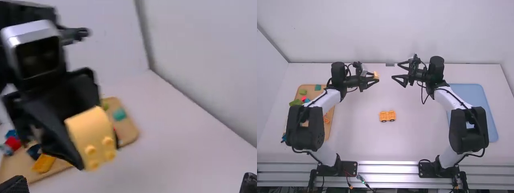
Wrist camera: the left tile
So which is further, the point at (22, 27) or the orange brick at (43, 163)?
The farther one is the orange brick at (43, 163).

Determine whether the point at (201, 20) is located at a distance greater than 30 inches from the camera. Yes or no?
No.

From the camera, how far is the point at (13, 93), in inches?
Around 8.6 inches.

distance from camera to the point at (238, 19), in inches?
Roughly 16.3 inches.

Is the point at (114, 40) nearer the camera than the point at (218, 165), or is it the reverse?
Should be the point at (218, 165).

